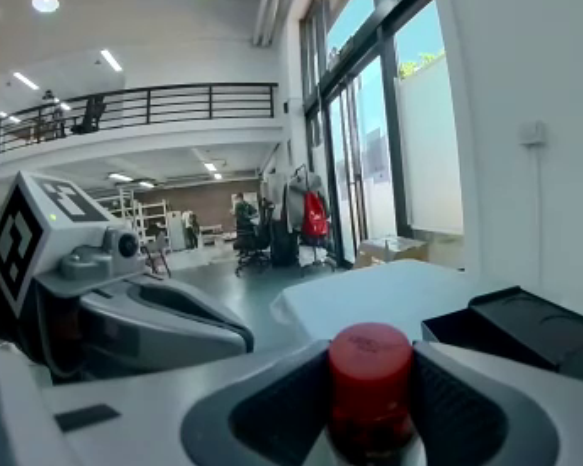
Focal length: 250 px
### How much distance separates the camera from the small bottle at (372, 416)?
about 8 centimetres

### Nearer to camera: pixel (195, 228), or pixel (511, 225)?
pixel (511, 225)

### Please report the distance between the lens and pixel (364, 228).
about 273 centimetres

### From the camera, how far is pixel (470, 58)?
about 79 centimetres

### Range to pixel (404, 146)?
about 186 centimetres

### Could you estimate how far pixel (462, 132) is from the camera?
about 91 centimetres

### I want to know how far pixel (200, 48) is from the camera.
about 457 centimetres

